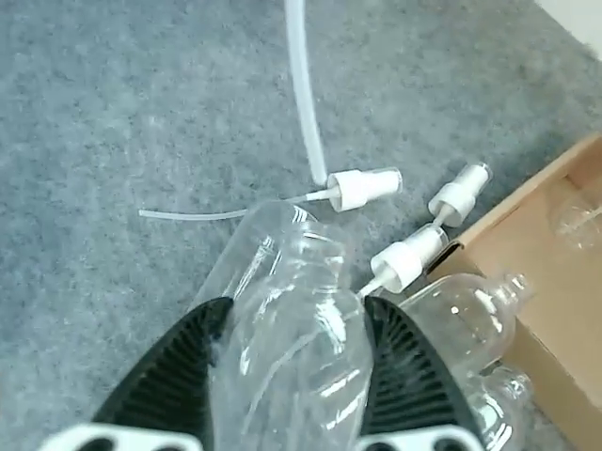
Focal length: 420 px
distance camera the surface at column 587, row 307
In mm, please. Use a full sentence.
The camera is separated from the surface at column 587, row 307 by 253 millimeters.
Less than 900 millimeters from the camera: is that where the surface at column 466, row 13 is?
Yes
Which is at a greater distance from the camera, the surface at column 85, row 178 or the surface at column 570, row 222? Use a full sentence.
Of the surface at column 85, row 178 and the surface at column 570, row 222, the one farther from the camera is the surface at column 570, row 222.
Depth check: is the surface at column 225, row 147 in front of the surface at column 152, row 264 from the camera's point of view?
No
Along the viewing direction, how far away is the surface at column 484, row 209 (mm)? Use a full sentence.
The depth of the surface at column 484, row 209 is 275 millimeters.
Measure how far the surface at column 152, row 264 and the surface at column 225, row 147 are from each other. In mm, please. Use a full sentence.
distance from the surface at column 152, row 264 to the surface at column 225, row 147 is roughly 85 millimeters
